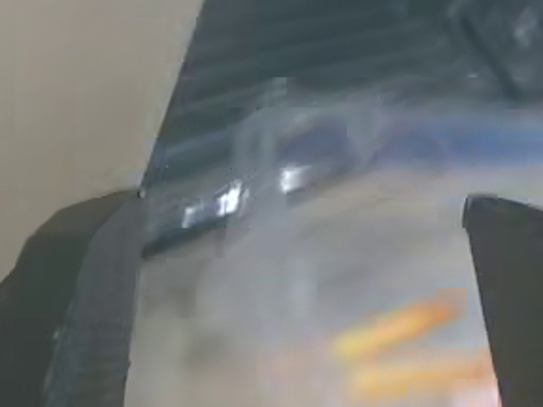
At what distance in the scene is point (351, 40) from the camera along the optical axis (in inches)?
12.28

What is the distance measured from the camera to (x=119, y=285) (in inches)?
3.38

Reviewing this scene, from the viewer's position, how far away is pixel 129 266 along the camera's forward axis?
0.297 feet

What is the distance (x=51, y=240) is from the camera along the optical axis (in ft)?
0.256

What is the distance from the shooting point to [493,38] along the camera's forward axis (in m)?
0.342

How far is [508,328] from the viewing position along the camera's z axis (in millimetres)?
88
